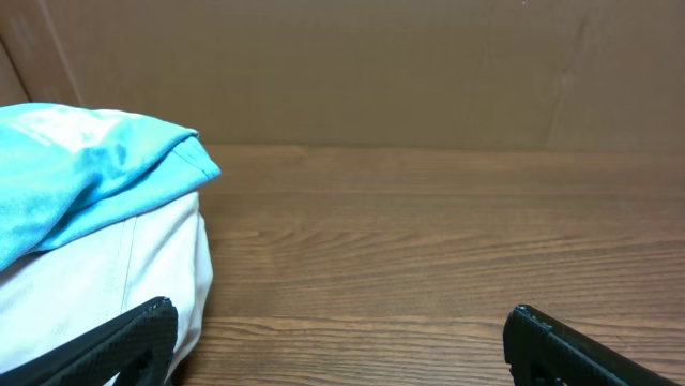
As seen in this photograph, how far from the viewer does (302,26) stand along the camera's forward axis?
520mm

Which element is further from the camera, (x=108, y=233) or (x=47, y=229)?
(x=108, y=233)

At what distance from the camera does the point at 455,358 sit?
0.878ft

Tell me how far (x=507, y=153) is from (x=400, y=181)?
0.233 meters

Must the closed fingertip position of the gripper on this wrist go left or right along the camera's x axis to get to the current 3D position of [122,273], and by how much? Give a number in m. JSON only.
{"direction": "left", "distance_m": 0.141}

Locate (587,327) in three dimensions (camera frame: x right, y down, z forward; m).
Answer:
(0.209, 0.114, 0.295)

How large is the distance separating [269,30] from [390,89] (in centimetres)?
20.9

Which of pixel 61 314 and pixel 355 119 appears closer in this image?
pixel 61 314

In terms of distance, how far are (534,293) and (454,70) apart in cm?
36.9

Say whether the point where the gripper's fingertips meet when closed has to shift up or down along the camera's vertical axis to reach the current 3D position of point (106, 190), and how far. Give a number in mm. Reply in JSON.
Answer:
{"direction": "up", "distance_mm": 36}

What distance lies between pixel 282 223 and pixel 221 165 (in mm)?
191

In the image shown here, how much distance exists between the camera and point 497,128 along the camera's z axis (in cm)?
60.6

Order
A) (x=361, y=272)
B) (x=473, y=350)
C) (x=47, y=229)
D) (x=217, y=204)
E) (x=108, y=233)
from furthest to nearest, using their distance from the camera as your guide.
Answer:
(x=217, y=204) > (x=361, y=272) > (x=473, y=350) > (x=108, y=233) > (x=47, y=229)

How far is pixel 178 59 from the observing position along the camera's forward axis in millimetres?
546

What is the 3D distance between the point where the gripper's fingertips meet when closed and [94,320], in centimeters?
17.6

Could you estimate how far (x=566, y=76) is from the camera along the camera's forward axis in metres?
0.560

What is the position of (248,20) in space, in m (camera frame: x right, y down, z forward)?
(-0.142, -0.258, 0.516)

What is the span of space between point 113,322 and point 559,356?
3.77 inches

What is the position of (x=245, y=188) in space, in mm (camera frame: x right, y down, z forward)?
(-137, -8, 485)

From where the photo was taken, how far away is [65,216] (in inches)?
9.46

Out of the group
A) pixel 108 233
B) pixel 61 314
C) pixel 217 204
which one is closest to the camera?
pixel 61 314

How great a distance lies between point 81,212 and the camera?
0.246 metres

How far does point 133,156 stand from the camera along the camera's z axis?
0.946ft

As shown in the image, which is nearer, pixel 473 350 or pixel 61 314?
pixel 61 314

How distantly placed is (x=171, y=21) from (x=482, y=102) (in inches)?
19.93

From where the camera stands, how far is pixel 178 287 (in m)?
0.226

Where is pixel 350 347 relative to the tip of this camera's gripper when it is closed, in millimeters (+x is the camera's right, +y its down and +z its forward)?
(6, 88, 178)
